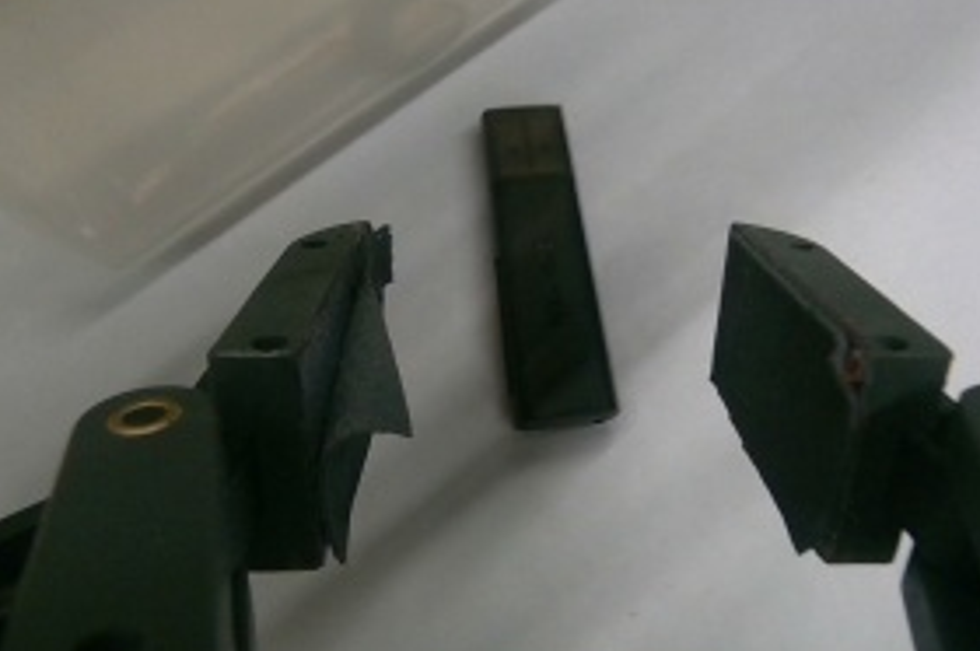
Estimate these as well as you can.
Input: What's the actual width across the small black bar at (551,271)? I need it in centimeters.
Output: About 1.8 cm across.
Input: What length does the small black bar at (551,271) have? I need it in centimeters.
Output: Best guess, 6.0 cm.
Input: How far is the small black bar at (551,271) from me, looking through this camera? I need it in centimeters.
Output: About 13.6 cm from the camera.
